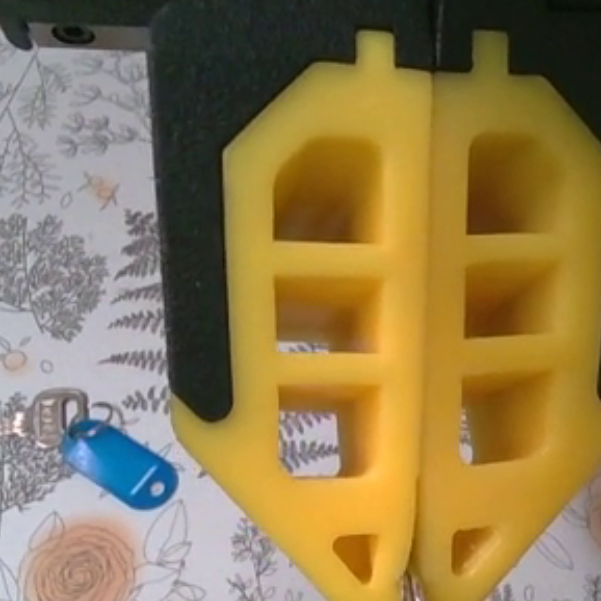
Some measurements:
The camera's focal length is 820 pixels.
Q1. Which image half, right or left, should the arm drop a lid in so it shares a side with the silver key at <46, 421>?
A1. left

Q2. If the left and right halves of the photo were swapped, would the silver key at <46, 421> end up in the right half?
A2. yes

